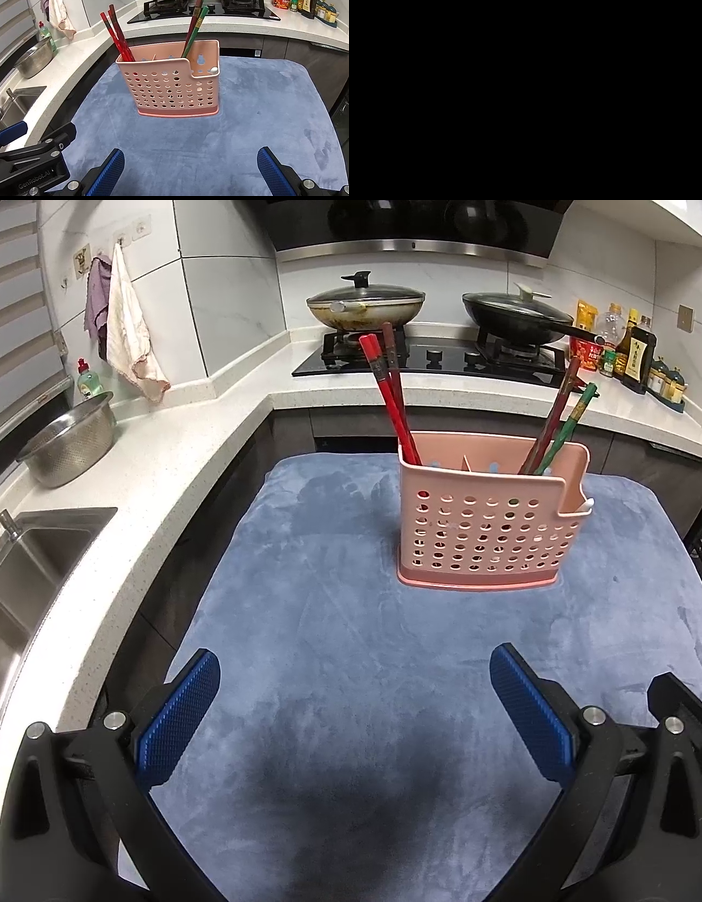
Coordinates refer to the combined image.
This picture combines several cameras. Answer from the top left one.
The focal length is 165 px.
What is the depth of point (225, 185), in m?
0.248
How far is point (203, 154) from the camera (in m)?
0.293
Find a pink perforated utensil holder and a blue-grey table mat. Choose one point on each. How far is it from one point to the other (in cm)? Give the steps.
Pink perforated utensil holder: pixel (173, 88), depth ≈ 29.7 cm
Blue-grey table mat: pixel (244, 125), depth ≈ 32.6 cm
Offset across the image ≈ 15.6 cm
Depth offset = 32.6 - 29.7 = 2.9 cm
Total distance = √(offset across the image² + depth offset²) = √(15.6² + 2.9²) = 15.9 cm
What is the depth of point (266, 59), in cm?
48.5
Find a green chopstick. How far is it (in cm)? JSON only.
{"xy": [197, 26], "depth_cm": 24.5}
